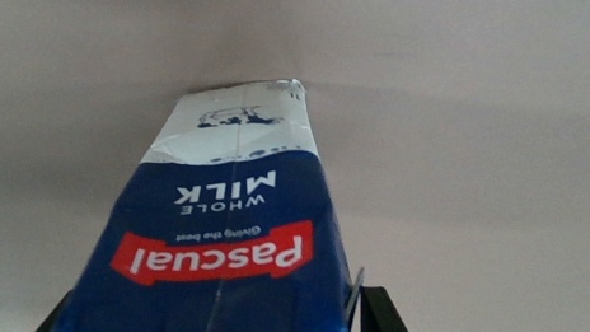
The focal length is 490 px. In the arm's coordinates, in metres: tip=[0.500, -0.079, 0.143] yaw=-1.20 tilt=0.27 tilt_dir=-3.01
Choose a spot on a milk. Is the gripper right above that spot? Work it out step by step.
Milk: pixel (225, 247)
Spot straight below the gripper: (254, 126)
Error right in the picture ≈ 0.003 m
Error up in the picture ≈ 0.032 m, after correcting for the viewing angle (in raw pixels, the point is below the landing spot)
Picture right, in the arm's axes = (cos(yaw), sin(yaw)) = (cos(-1.20), sin(-1.20)) = (0.362, -0.932)
Picture up, in the arm's axes = (-sin(yaw), cos(yaw)) = (0.932, 0.362)
Move = error right × picture right + error up × picture up = 0.003 × (0.362, -0.932) + 0.032 × (0.932, 0.362) = (0.031, 0.009) m
New position = tip + move = (0.500, -0.079) + (0.031, 0.009) = (0.531, -0.070) m
Length of the move = √(0.031² + 0.009²) = 0.032 m
Lined up (within 0.02 m)? 0.032 ≥ 0.02, so no
